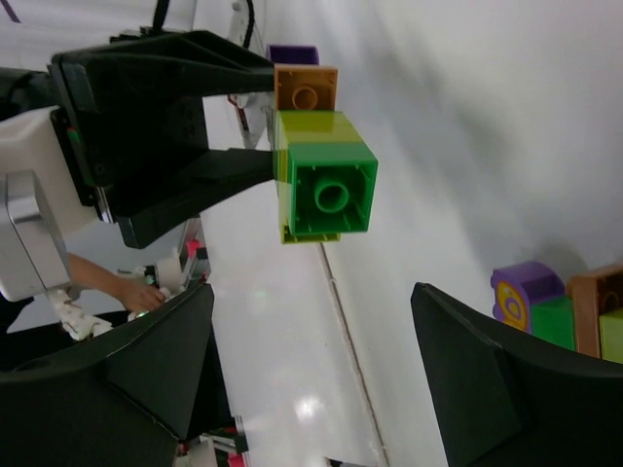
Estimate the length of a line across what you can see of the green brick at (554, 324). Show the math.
True size ~ 1.8 cm
Edge pixels: (531, 326), (573, 323)
Size in pixels = sqrt((573 - 531)**2 + (326 - 323)**2) = 42 px
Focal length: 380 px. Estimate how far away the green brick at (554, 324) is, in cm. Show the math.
Distance from the camera = focal length * true size / size in pixels = 380 * 1.8 / 42 = 16.3 cm
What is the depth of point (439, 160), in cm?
25.8
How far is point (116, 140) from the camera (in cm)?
18.9
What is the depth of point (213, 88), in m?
0.195
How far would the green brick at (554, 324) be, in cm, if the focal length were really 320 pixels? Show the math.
Distance from the camera = focal length * true size / size in pixels = 320 * 1.8 / 42 = 13.7 cm
